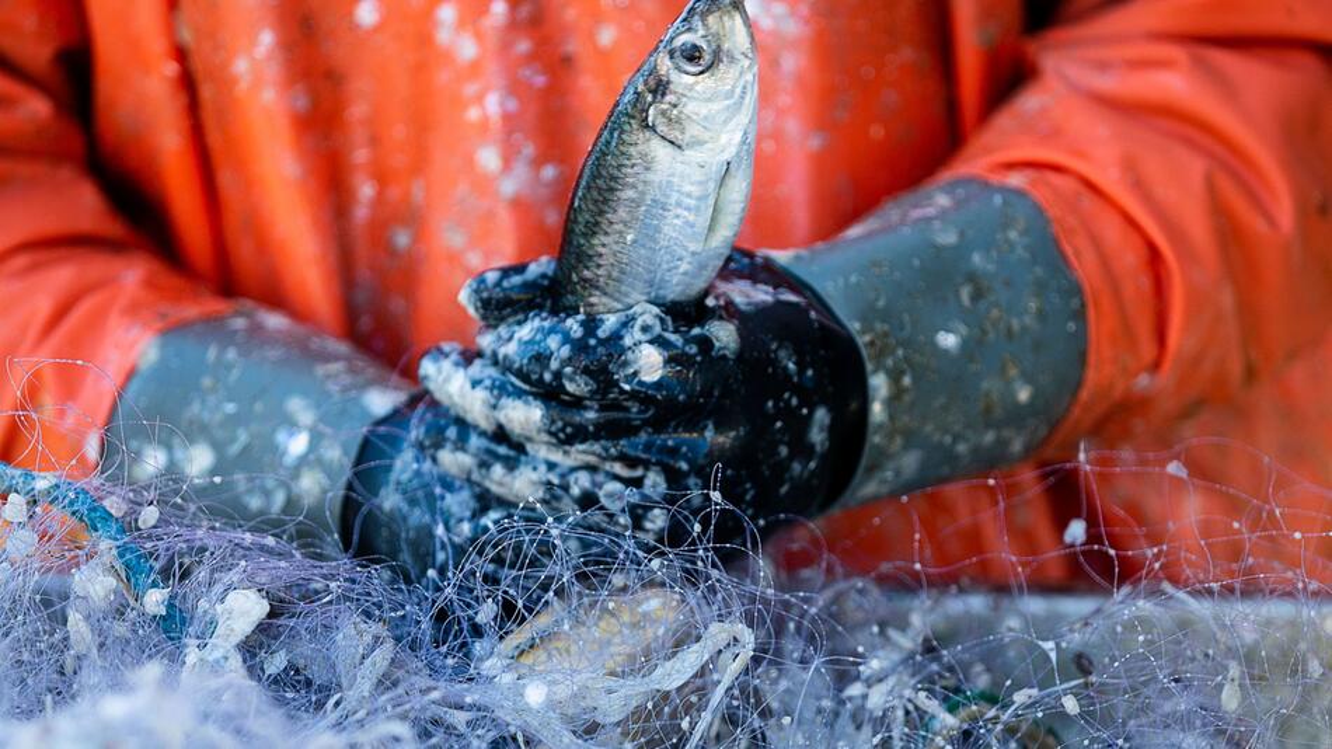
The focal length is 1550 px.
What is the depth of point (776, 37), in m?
0.639
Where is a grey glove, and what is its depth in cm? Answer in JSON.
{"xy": [787, 378], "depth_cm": 50.1}
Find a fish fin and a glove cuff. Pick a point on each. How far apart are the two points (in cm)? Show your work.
Fish fin: at (732, 197), depth ≈ 45.3 cm
Glove cuff: at (952, 331), depth ≈ 56.8 cm
Difference across the image ≈ 9.3 cm
Depth difference = 56.8 − 45.3 = 11.5 cm
Distance = √(difference across the image² + depth difference²) = √(9.3² + 11.5²) = 14.8 cm
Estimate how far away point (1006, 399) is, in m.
0.573
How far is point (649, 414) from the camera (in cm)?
47.8
